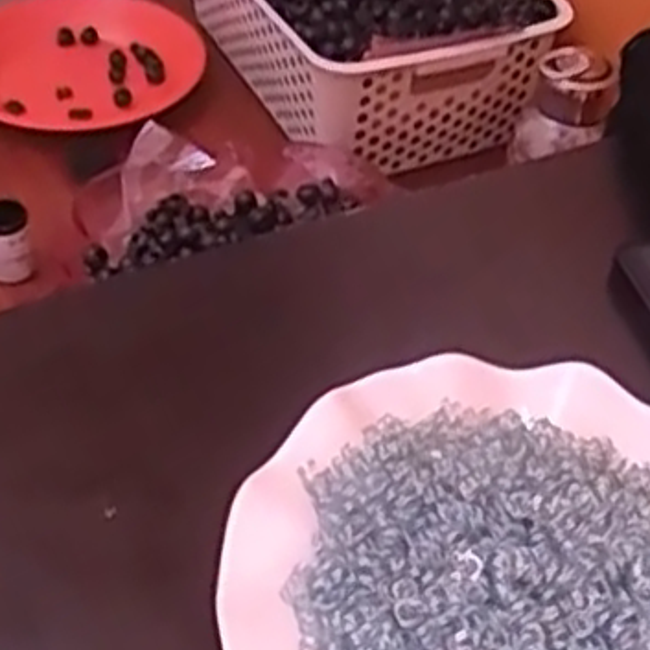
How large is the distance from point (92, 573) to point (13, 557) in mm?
28

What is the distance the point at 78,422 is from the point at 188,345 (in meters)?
0.051

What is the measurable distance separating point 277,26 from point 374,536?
0.551 meters

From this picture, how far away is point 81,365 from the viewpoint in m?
0.444

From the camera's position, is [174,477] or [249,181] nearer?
[174,477]

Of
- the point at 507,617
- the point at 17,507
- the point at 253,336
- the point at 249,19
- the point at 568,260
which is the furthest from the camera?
the point at 249,19

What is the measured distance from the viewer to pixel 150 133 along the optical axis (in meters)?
0.778

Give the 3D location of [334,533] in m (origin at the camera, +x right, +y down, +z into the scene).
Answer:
(0.003, 0.066, 0.373)

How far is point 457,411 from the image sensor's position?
16.13 inches

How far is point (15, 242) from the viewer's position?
0.763 m

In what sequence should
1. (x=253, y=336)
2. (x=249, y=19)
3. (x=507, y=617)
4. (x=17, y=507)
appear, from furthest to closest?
(x=249, y=19) > (x=253, y=336) > (x=17, y=507) > (x=507, y=617)

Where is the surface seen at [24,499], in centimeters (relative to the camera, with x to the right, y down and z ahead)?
(-10.2, 6.0, 40.4)

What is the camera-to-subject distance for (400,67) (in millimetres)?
792

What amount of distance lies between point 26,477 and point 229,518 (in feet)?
0.269

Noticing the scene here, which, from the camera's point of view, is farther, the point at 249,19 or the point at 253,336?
the point at 249,19

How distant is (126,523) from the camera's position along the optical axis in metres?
0.396

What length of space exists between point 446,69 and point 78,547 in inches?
20.43

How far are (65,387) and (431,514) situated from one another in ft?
0.495

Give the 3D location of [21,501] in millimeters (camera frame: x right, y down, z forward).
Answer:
(-103, 60, 403)

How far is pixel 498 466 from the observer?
38.1 centimetres

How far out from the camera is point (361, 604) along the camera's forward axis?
0.352 metres

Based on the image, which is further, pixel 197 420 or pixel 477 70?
pixel 477 70

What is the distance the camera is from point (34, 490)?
40.7 centimetres
